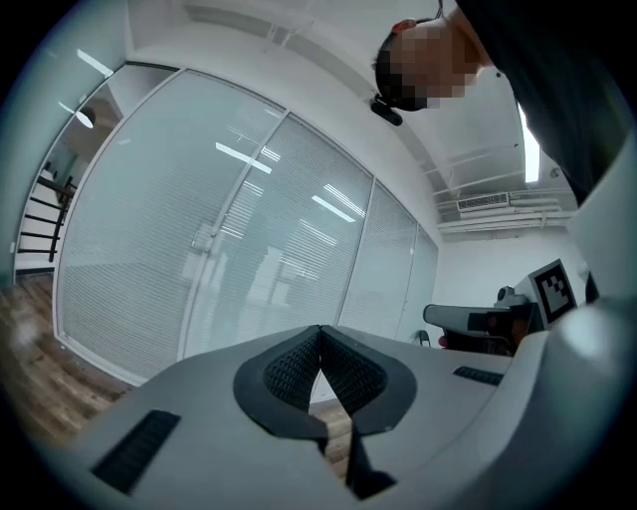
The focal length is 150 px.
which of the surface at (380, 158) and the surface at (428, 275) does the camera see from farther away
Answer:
surface at (428, 275)
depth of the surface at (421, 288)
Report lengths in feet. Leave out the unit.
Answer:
6.6
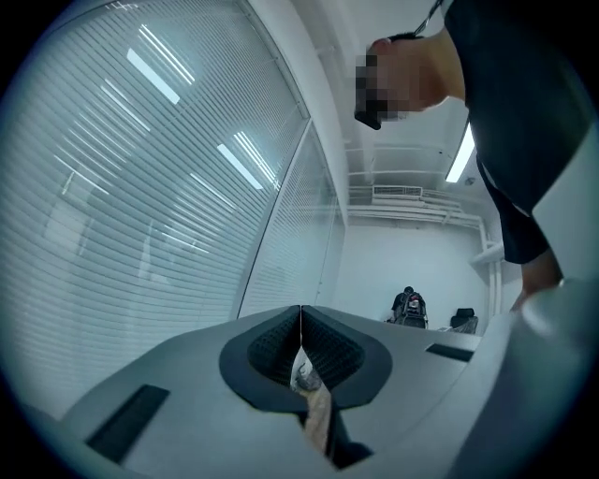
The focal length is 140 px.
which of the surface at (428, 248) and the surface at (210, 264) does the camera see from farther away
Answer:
surface at (428, 248)
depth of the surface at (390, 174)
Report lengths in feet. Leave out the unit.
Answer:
7.6
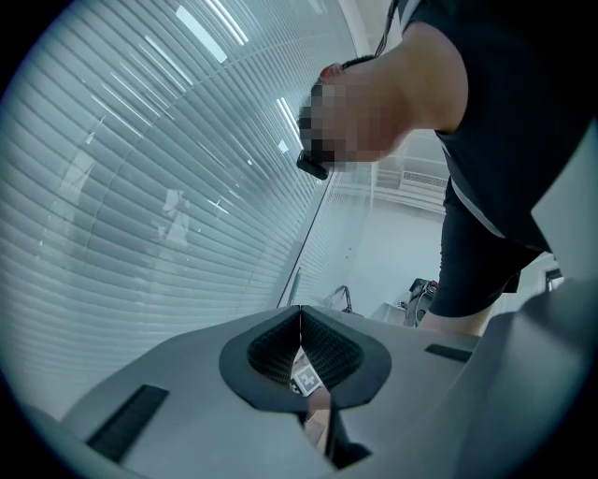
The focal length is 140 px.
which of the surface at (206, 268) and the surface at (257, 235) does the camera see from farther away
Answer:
surface at (257, 235)
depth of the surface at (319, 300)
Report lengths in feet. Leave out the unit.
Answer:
3.5
